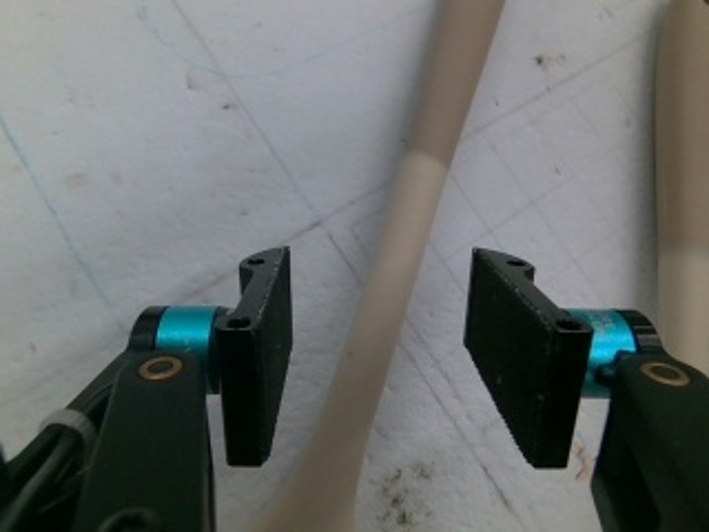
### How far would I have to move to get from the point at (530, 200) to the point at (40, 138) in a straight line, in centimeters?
Around 15.6 centimeters

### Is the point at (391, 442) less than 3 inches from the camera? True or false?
False

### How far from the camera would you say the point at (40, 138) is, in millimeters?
Around 139 millimeters

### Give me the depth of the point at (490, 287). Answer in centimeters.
Around 9.7 centimeters

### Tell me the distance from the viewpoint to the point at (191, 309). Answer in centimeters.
Around 8.4 centimeters

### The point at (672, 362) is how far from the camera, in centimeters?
Around 7.4 centimeters

